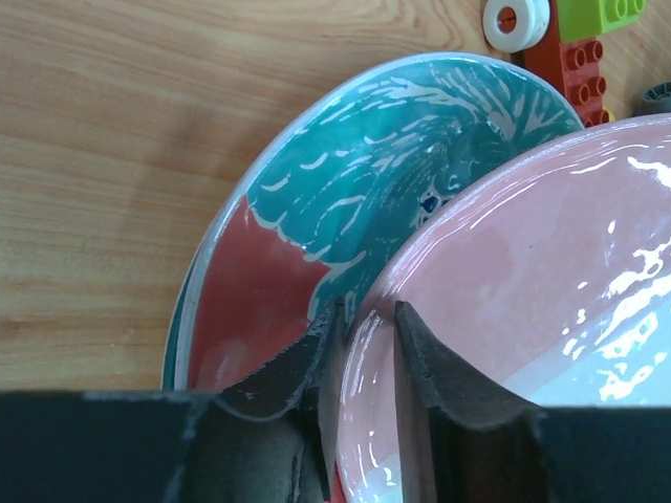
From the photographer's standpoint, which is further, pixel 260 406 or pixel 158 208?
pixel 158 208

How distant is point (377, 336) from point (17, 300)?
9.9 cm

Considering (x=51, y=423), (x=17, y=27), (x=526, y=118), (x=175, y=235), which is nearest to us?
(x=51, y=423)

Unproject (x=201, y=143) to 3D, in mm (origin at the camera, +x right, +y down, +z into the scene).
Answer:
(-41, -34, 145)

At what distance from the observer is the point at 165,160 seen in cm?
14.0

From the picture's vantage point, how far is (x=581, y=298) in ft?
0.500

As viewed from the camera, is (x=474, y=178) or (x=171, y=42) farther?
(x=474, y=178)

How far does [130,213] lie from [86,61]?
0.137 ft

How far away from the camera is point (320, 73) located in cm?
16.3

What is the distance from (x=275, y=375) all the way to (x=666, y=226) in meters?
0.145

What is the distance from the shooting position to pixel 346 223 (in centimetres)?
15.3

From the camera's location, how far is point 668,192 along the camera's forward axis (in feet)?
0.475

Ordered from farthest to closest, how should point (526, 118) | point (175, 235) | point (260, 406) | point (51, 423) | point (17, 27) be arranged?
point (526, 118) → point (175, 235) → point (17, 27) → point (260, 406) → point (51, 423)

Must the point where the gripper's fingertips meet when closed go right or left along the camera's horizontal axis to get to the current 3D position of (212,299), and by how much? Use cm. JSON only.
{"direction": "left", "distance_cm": 4.4}

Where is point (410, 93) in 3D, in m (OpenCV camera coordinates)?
(0.024, -0.051, 0.146)

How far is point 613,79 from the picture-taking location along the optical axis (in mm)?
268

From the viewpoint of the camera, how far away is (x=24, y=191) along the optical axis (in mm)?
124

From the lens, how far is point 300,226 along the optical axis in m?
0.141

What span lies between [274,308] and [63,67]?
0.086 metres

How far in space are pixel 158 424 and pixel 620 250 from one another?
0.161m

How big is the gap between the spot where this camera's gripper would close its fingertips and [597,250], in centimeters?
8.1

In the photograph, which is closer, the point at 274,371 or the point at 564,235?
the point at 274,371

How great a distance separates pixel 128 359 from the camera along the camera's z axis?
0.465ft

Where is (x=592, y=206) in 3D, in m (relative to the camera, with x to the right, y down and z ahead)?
(0.086, -0.015, 0.145)

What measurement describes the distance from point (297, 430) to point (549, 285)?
112 mm

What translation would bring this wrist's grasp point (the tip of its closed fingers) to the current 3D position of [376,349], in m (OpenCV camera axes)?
(0.002, 0.012, -0.006)

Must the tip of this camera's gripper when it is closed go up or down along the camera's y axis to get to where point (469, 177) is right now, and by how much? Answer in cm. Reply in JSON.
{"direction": "up", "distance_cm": 4.8}
